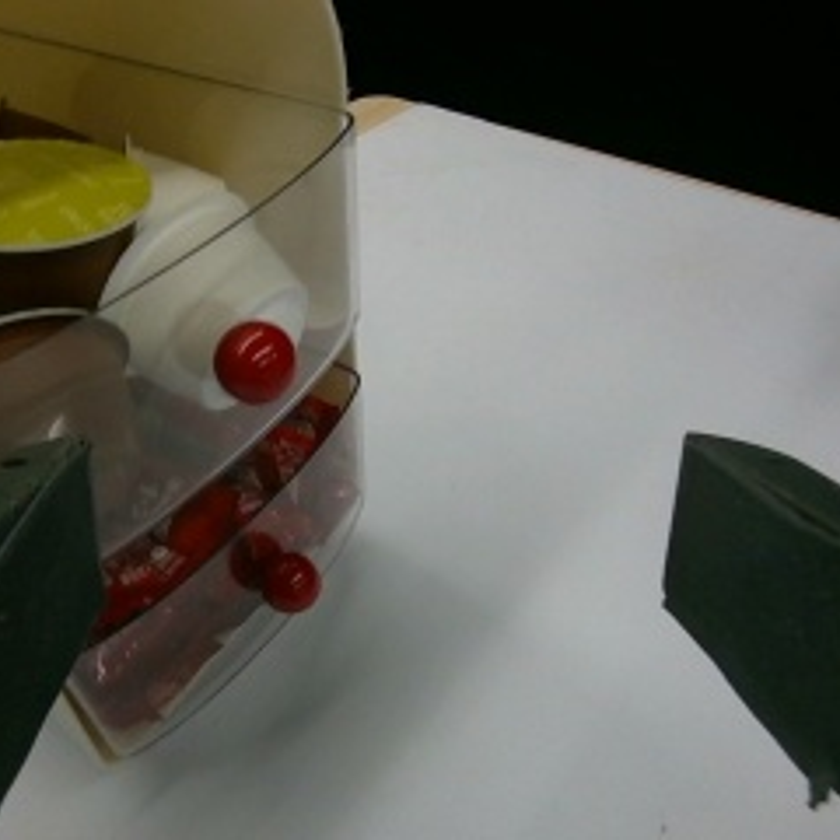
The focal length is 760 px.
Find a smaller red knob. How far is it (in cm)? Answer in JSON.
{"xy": [250, 358], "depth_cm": 16.2}
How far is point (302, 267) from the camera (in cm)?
18.9
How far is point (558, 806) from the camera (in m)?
0.221
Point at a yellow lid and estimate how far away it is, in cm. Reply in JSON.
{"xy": [8, 194], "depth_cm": 16.5}
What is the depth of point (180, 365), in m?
0.164
